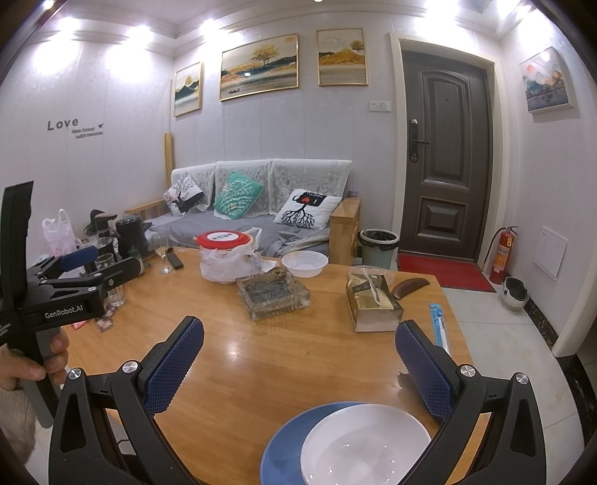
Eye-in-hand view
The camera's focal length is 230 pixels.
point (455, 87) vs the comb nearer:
comb
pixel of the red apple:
Not in view.
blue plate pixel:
(284, 444)
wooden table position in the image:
(261, 358)
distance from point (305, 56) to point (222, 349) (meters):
2.13
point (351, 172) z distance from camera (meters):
1.73
